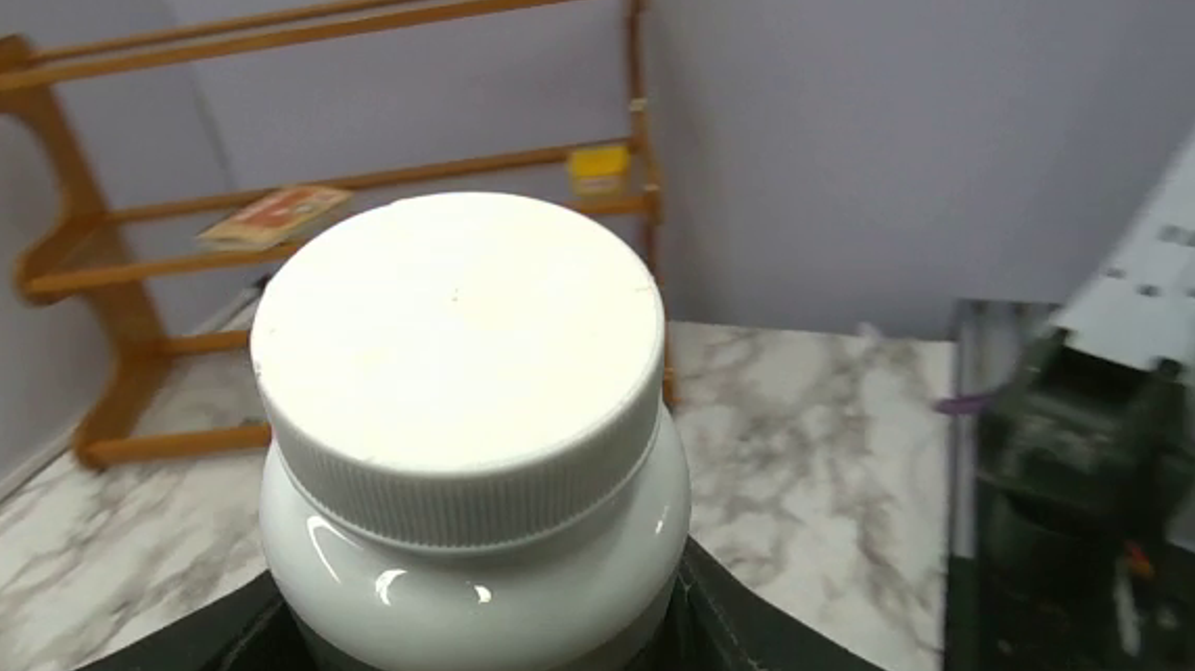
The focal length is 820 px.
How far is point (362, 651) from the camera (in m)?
0.084
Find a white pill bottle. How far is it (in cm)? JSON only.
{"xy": [477, 481], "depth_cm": 6.6}
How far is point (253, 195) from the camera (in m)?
0.701
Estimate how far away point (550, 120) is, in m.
0.722
